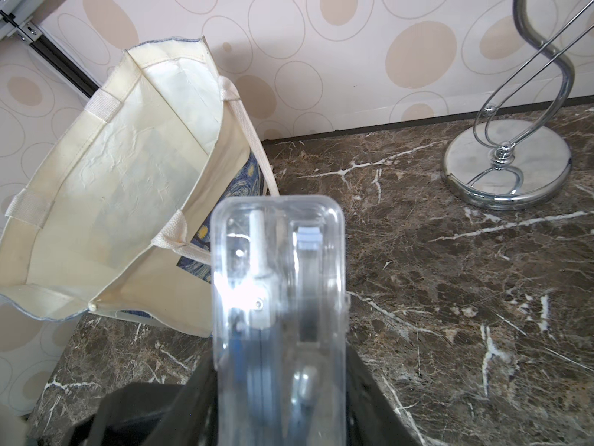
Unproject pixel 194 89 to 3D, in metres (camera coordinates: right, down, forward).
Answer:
(-0.176, -0.213, 0.413)

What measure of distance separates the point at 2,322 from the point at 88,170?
0.46 metres

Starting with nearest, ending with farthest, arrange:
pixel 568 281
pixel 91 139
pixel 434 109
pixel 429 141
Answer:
pixel 568 281
pixel 91 139
pixel 429 141
pixel 434 109

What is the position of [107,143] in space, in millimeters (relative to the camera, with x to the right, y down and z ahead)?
(-297, -116, 370)

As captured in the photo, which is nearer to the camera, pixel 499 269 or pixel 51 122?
pixel 499 269

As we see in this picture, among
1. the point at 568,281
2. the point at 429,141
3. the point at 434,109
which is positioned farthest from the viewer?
the point at 434,109

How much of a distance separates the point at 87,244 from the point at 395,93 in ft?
1.91

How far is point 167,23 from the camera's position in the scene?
0.47 meters

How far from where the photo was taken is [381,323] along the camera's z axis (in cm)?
35.5

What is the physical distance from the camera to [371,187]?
0.46m

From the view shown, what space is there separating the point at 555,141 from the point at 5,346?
3.529ft

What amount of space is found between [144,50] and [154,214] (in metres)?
0.25

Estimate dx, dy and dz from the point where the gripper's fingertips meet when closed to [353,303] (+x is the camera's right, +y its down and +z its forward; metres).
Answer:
(0.089, 0.062, 0.285)

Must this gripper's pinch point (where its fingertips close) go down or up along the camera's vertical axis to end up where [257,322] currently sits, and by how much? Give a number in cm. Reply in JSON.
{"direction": "up", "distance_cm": 2.0}

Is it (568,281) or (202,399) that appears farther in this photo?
(568,281)

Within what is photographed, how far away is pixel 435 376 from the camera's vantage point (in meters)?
0.31

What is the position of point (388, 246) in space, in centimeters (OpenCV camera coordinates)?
(14.2, 3.4, 40.1)

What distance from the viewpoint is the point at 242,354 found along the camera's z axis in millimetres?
79

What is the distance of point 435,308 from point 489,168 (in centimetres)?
20.6

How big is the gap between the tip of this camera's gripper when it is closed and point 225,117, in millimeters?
259

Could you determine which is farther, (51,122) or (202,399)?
(51,122)

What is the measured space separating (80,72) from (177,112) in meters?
0.40

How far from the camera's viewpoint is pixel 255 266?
82mm

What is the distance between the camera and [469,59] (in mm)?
419

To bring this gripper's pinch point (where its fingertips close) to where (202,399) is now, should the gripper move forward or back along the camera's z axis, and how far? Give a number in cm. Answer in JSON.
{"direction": "back", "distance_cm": 2.2}

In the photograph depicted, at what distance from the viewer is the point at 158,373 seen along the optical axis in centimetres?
44.2

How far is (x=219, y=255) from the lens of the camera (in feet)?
0.27
